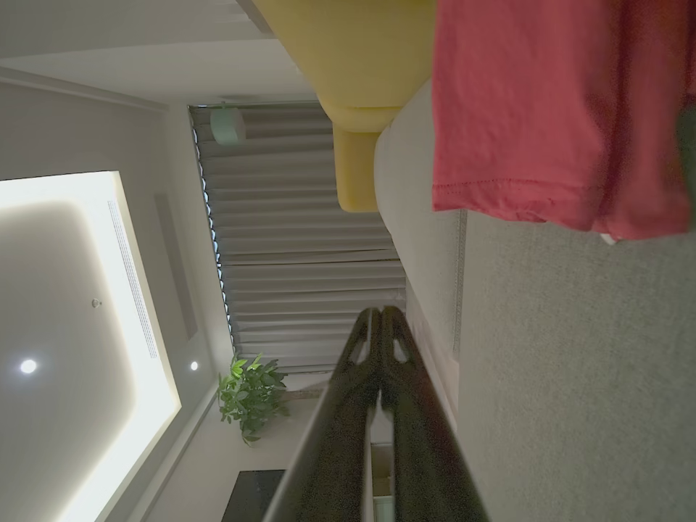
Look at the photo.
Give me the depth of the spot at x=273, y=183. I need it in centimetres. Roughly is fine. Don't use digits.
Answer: three hundred sixty centimetres
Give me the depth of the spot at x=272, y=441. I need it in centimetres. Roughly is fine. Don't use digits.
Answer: three hundred eighteen centimetres
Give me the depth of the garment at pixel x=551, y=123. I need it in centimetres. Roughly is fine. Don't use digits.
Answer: fourteen centimetres
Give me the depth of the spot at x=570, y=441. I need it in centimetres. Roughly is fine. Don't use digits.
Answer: seventeen centimetres
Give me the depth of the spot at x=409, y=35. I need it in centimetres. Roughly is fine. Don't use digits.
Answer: fifty-eight centimetres
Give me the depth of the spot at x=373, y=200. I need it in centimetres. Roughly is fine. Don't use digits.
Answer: two hundred seventy-eight centimetres
